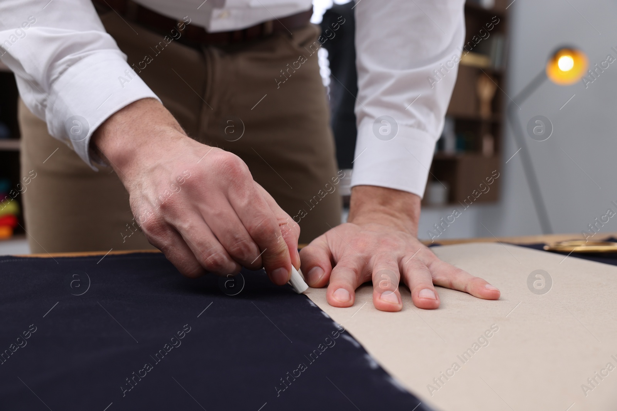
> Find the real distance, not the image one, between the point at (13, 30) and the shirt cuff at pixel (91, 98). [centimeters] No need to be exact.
Looks like 11 cm.
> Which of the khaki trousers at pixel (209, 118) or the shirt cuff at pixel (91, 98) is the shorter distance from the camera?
Pretty sure it's the shirt cuff.
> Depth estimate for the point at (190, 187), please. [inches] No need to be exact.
20 in from the camera.
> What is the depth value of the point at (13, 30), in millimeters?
593 mm or so.
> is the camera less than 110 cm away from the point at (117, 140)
yes
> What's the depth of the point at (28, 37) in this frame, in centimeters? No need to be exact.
I'd estimate 59 cm.
